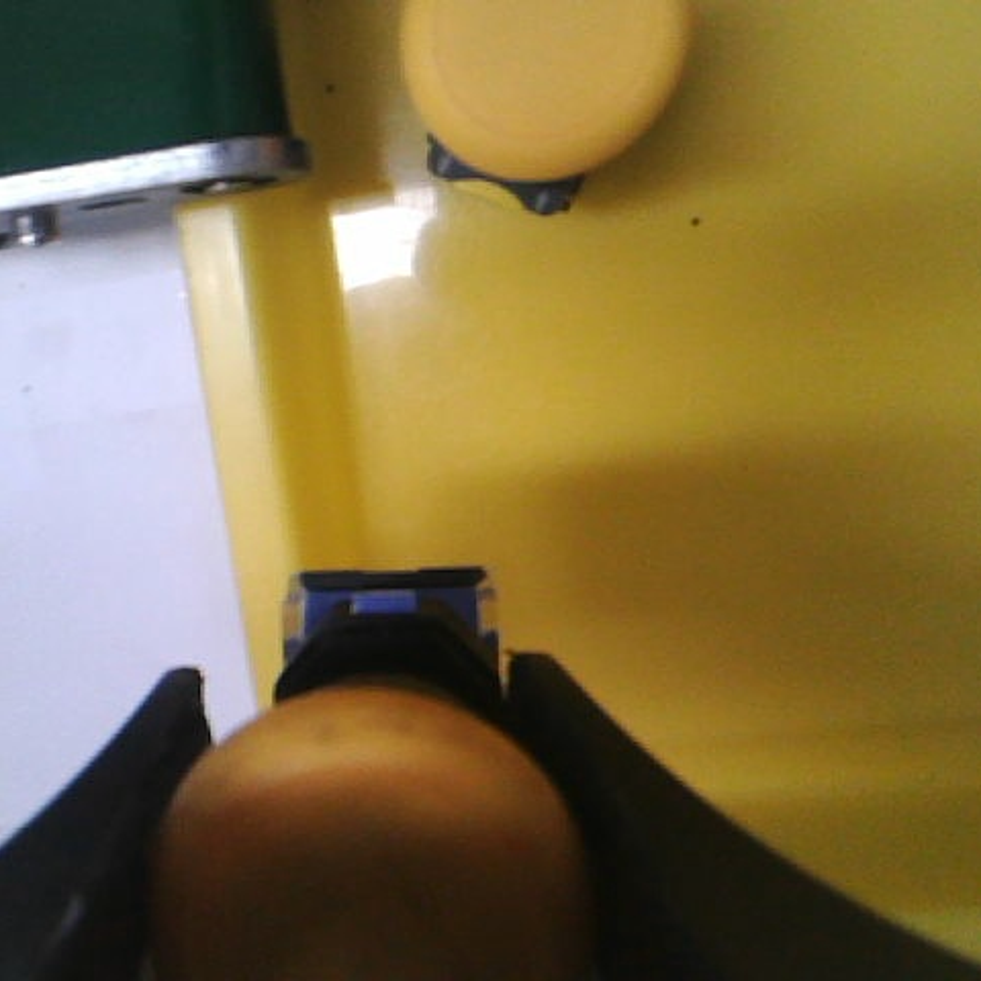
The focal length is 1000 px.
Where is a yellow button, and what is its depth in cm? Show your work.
Pixel: (534, 90)
Endpoints: (409, 90), (671, 90)
Apparent size = 671 − 409 = 262 px
Actual size ≈ 3.5 cm
Distance from the camera = focal length × actual size / apparent size = 1000 × 3.5 / 262 = 13.4 cm
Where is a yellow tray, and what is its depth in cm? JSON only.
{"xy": [697, 403], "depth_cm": 21.6}
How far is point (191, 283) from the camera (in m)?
0.195
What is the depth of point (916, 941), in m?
0.063
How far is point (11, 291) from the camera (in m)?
0.235
